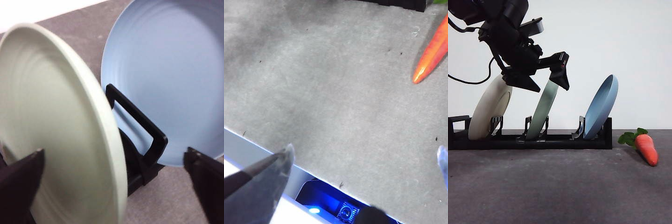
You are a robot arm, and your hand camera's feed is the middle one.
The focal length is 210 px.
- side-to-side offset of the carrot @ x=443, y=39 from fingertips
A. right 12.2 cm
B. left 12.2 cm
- A.
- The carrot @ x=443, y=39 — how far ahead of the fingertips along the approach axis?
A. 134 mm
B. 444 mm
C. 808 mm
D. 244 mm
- D.
